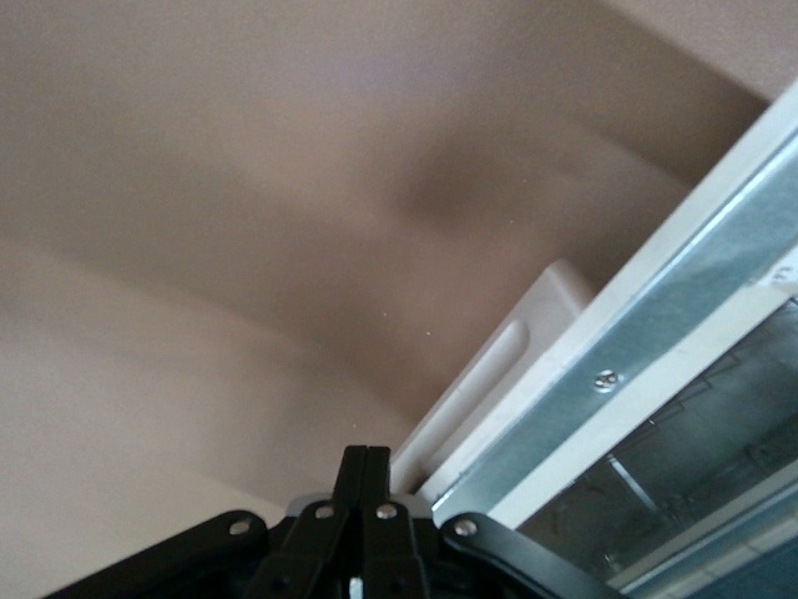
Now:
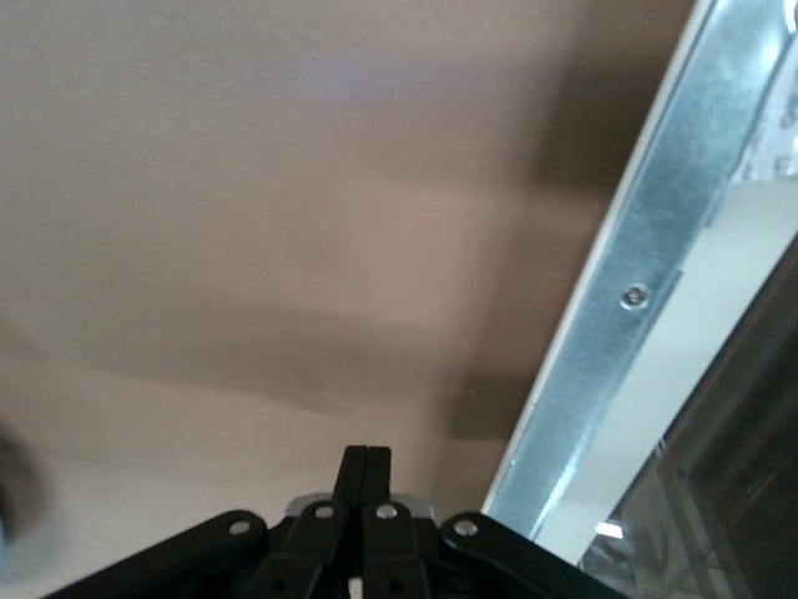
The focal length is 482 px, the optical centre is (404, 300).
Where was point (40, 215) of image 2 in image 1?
[26, 30]
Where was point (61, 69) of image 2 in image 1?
out of view
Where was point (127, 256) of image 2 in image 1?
[107, 100]
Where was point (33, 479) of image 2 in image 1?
out of view
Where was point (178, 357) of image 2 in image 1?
[126, 213]
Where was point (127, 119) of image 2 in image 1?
out of view
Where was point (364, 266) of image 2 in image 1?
[325, 176]
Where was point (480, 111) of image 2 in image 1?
[458, 74]
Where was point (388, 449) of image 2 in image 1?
on the gripper
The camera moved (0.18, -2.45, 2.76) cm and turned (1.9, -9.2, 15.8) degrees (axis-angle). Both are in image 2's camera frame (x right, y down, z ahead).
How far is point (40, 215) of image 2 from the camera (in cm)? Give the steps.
Match in image 1: (26, 30)
Lens distortion: small
With the camera's turn undone = (26, 30) rotated by (-1.9, 9.2, -15.8) degrees = (94, 167)
Parallax in x = 94 − 40 = 54 px
Pixels from centre = 94 − 404 = -310 px
Depth = (focal length × move right − pixels from centre × move ahead) / parallax = (482 × 0.18 − (-310) × 2.76) / 54 = (86.76 − (-855.6)) / 54 = 942.36 / 54 = 17.5 cm
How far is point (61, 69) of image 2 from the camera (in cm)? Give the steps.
Match in image 1: out of view, so can't triangulate
Depth by eye ≈ 14.4 cm
